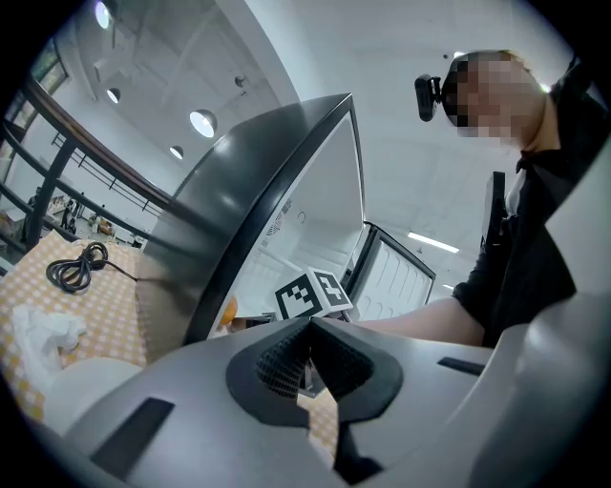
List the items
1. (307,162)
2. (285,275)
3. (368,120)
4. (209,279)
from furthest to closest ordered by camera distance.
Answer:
1. (368,120)
2. (285,275)
3. (307,162)
4. (209,279)

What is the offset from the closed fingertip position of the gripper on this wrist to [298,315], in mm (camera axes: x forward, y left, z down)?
(49, 19, 28)

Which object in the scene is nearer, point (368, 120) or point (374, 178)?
point (368, 120)

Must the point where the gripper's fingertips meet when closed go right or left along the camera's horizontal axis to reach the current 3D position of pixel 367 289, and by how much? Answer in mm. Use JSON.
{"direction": "right", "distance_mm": 188}

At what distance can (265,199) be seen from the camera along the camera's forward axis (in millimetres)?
118

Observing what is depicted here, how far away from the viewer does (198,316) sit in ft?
0.309

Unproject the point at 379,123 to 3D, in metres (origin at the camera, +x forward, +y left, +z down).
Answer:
(1.870, -1.222, -2.105)

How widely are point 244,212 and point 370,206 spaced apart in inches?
168.03

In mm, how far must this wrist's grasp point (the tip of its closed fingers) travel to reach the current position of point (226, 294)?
79

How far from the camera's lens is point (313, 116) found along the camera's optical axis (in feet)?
0.466

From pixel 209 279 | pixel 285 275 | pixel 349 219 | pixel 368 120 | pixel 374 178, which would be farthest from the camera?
pixel 374 178

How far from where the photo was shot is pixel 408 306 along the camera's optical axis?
0.485m

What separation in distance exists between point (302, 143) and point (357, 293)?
0.428m

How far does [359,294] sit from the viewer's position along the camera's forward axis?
0.434 m

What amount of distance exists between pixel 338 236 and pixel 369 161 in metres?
2.943

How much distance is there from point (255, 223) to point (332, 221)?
42.1cm

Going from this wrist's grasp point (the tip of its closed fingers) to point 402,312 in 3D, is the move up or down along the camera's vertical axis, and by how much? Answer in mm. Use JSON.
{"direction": "down", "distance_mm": 206}

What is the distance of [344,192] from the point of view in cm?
35.1

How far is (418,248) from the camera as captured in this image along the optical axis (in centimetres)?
395.8

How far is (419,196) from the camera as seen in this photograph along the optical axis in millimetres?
2713

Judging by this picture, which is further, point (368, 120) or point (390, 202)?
point (390, 202)

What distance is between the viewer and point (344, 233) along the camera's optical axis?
500 mm

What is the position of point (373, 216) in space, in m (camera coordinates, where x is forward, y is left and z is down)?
(4.137, -2.010, -0.897)

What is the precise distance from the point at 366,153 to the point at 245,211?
3.062 metres

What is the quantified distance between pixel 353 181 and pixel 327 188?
0.075 m

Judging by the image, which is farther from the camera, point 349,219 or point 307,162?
point 349,219

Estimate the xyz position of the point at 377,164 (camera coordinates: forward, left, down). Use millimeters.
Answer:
(2620, -1461, -1722)
